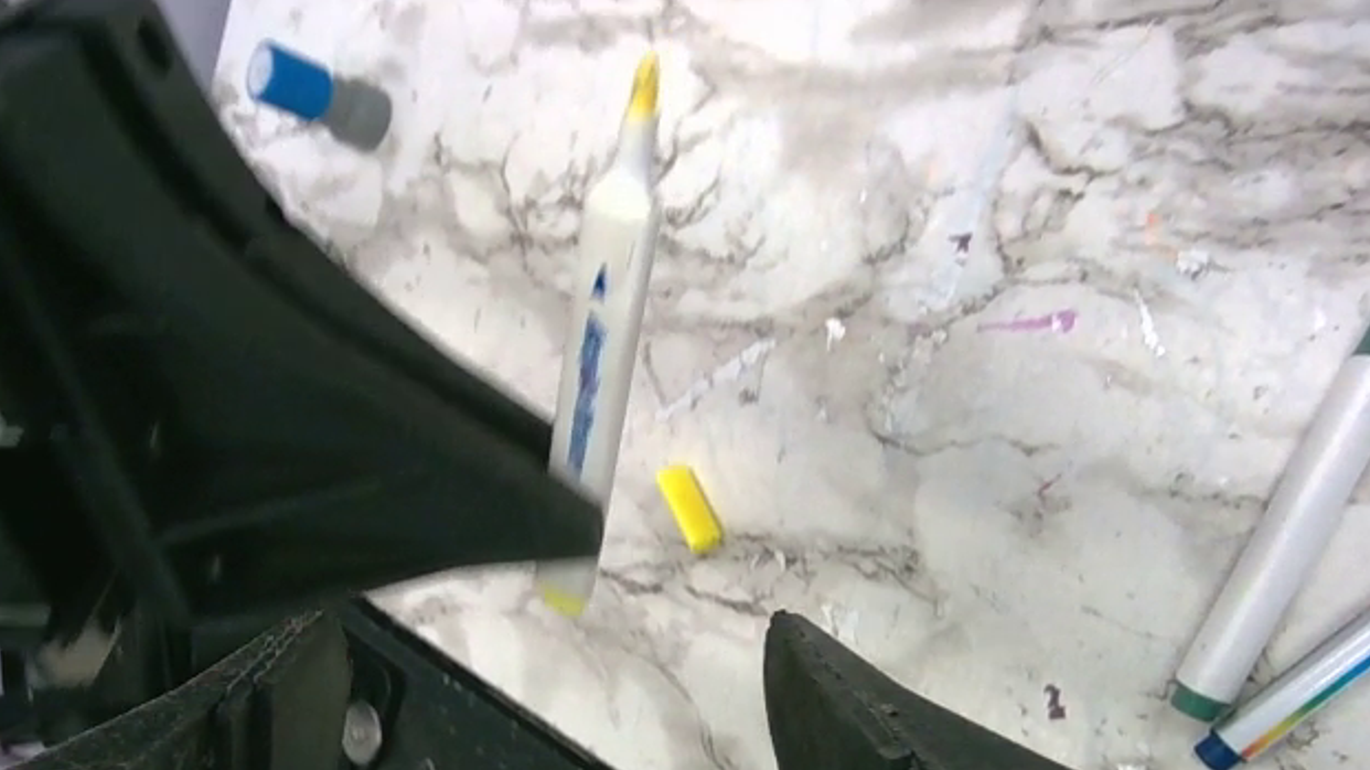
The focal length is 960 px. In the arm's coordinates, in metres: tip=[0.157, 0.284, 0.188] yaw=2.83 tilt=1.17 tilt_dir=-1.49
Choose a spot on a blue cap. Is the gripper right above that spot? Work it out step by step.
Blue cap: pixel (290, 84)
Going straight down, the gripper lands at: (969, 644)
Error right in the image ≈ -0.268 m
Error up in the image ≈ 0.259 m
Image right, in the arm's axes = (cos(yaw), sin(yaw)) = (cos(2.83), sin(2.83)) = (-0.952, 0.307)
Image up, in the arm's axes = (-sin(yaw), cos(yaw)) = (-0.307, -0.952)
Move = error right × image right + error up × image up = -0.268 × (-0.952, 0.307) + 0.259 × (-0.307, -0.952) = (0.176, -0.329) m
Goal = tip + move = (0.157, 0.284) + (0.176, -0.329) = (0.333, -0.045) m
Length of the move = √(0.176² + (-0.329)²) = 0.373 m
Lined up (within 0.02 m)? 0.373 ≥ 0.02, so no
